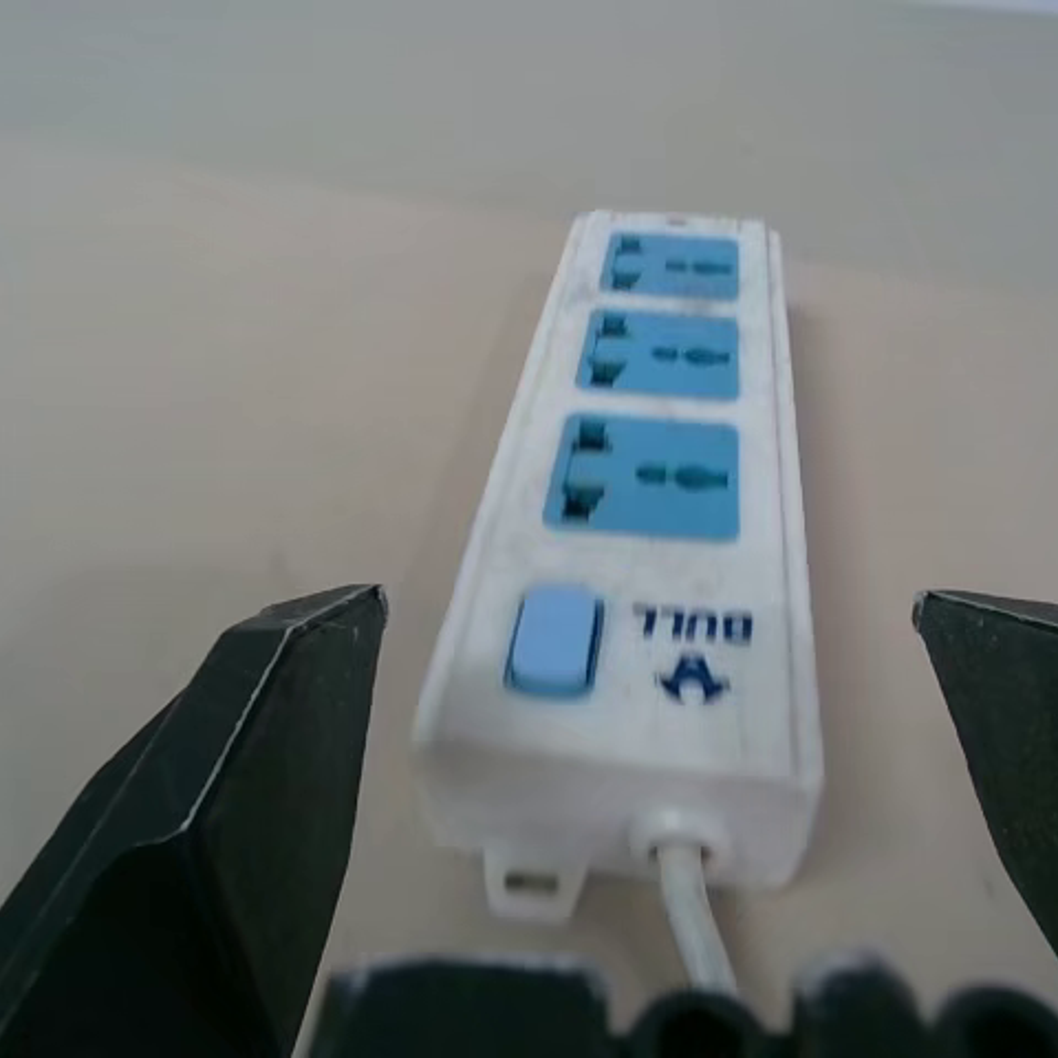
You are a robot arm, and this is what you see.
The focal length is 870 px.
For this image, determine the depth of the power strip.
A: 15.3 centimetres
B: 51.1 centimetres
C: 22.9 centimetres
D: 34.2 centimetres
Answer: A
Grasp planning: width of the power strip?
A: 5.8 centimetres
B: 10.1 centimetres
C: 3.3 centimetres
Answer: A
